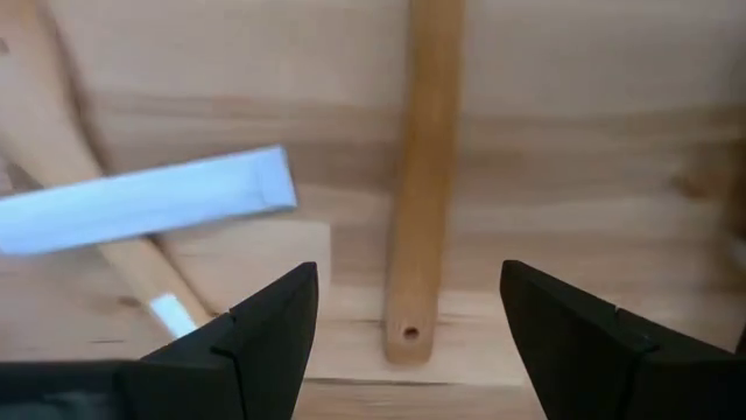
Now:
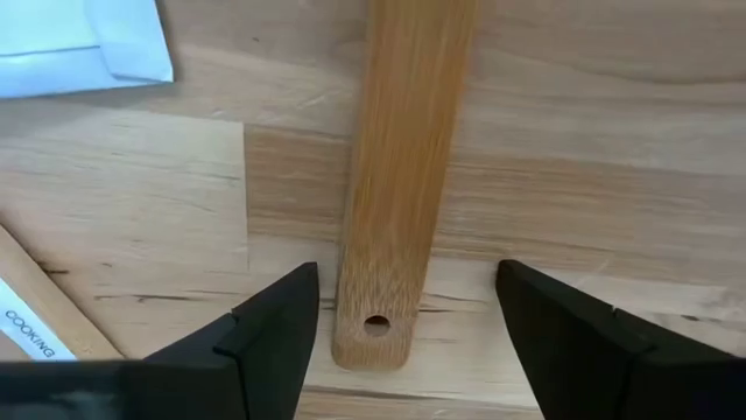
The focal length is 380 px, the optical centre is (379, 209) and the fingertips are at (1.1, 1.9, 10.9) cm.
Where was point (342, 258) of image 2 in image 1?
[387, 294]
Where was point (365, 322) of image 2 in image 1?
[403, 333]
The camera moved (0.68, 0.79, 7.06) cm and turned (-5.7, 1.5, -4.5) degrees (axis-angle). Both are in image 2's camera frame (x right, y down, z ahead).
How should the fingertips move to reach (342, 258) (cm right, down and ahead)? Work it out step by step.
In image 1: (387, 294)
Lens distortion: small
Without the rotation = (387, 294) rotated by (5.7, -1.5, 4.5) degrees = (372, 255)
Parallax in x = 372 - 342 = 30 px
Pixels from centre = 372 - 379 = -7 px
Depth = (focal length * move right - pixels from centre * move ahead) / parallax = (380 * 0.68 - (-7) * 7.06) / 30 = (258.4 - (-49.42)) / 30 = 307.82 / 30 = 10.3 cm
Right of the camera = (x - centre x) * depth / focal length = (342 - 379) * 10.3 / 380 = -1.0 cm
Down from the camera = (y - centre y) * depth / focal length = (258 - 209) * 10.3 / 380 = 1.3 cm
From the fingertips = (right, down, depth) - fingertips = (-1.0, 1.3, 10.3) - (1.1, 1.9, 10.9) = (-2.1, -0.6, -0.6) cm
If I closed now, would that point be between the fingertips? maybe
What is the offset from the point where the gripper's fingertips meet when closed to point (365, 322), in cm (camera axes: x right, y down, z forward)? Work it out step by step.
In image 1: (403, 333)
Lens distortion: small
Without the rotation = (403, 333) rotated by (5.7, -1.5, 4.5) degrees = (384, 293)
Parallax in y = 293 - 322 = -29 px
Pixels from centre = 293 - 209 = 84 px
Depth = (focal length * move down - pixels from centre * move ahead) / parallax = (380 * 0.79 - 84 * 7.06) / (-29) = (300.2 - 593.04) / (-29) = -292.84 / (-29) = 10.1 cm
Right of the camera = (x - centre x) * depth / focal length = (365 - 379) * 10.1 / 380 = -0.4 cm
Down from the camera = (y - centre y) * depth / focal length = (322 - 209) * 10.1 / 380 = 3.0 cm
From the fingertips = (right, down, depth) - fingertips = (-0.4, 3.0, 10.1) - (1.1, 1.9, 10.9) = (-1.5, 1.1, -0.8) cm
If I closed now, would that point be between the fingertips? yes
